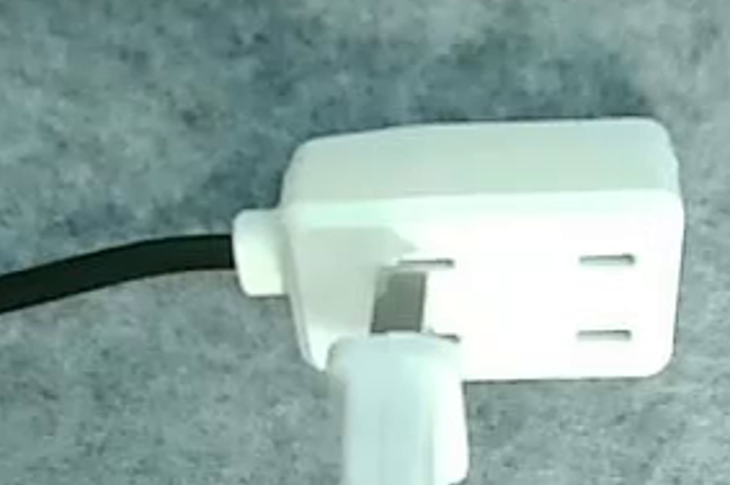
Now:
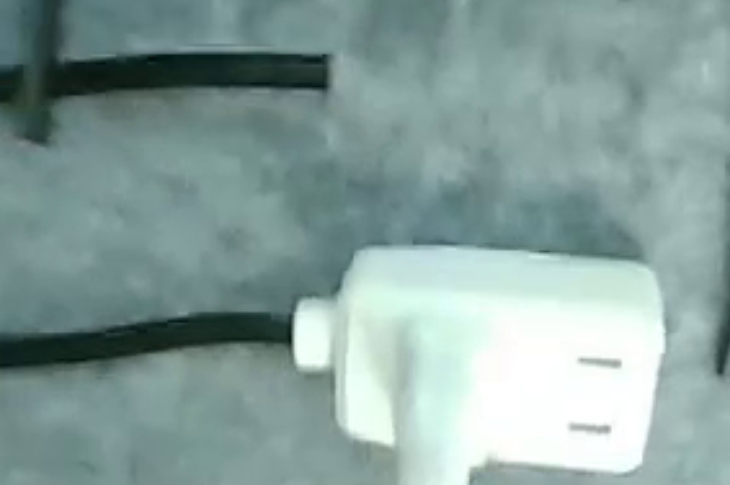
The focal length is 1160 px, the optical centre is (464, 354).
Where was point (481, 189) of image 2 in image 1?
[504, 45]
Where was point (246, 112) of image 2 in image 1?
out of view
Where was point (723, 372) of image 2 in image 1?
out of view
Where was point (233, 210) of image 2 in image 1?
[196, 84]
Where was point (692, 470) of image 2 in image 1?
out of view
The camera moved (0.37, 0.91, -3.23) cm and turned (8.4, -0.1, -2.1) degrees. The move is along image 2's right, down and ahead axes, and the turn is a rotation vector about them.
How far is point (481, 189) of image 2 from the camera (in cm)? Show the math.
Same point in image 1: (504, 45)
Lens distortion: small
Without the rotation = (504, 45) rotated by (-8.4, 0.1, 2.1) degrees = (513, 223)
Parallax in y = 223 - 189 = 34 px
Pixels from centre = 223 - 354 = -131 px
Depth = (focal length * move down - pixels from centre * move ahead) / parallax = (1160 * 0.91 - (-131) * (-3.23)) / 34 = (1055.6 - 423.13) / 34 = 632.47 / 34 = 18.6 cm
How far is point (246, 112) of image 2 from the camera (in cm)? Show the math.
Same point in image 1: out of view, so can't triangulate
Estimated depth ~ 17.4 cm
